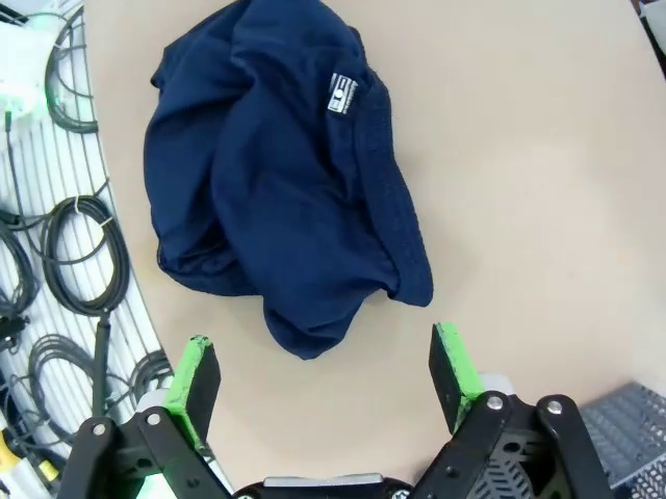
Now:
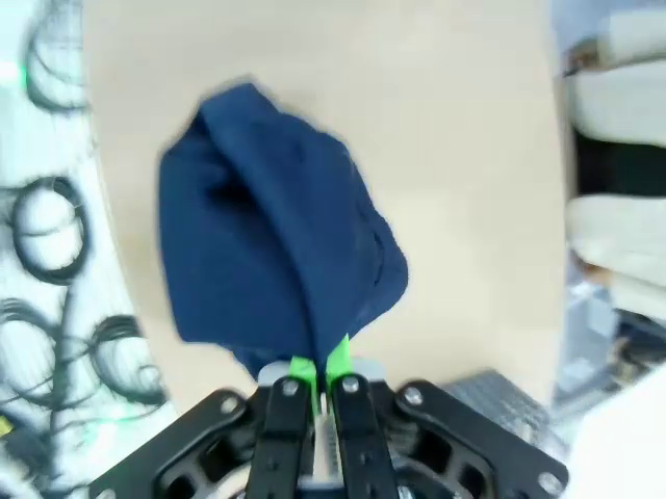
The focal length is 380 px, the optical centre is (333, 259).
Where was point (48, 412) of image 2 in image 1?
hidden
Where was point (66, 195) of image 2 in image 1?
[92, 215]
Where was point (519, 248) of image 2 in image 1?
[646, 208]
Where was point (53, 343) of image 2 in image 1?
[91, 382]
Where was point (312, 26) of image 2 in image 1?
out of view
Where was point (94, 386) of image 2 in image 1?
hidden
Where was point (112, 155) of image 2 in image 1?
[115, 145]
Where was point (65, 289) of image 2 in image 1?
[98, 320]
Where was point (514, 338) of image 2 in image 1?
[653, 335]
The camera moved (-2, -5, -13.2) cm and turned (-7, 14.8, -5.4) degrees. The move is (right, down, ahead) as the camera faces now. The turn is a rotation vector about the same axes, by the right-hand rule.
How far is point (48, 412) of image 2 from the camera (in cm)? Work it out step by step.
In image 1: hidden, so can't triangulate
Estimated depth ~ 56.1 cm
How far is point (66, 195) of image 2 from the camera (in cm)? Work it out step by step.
In image 1: (92, 215)
Lens distortion: too large to triangulate
Estimated depth ~ 48.2 cm
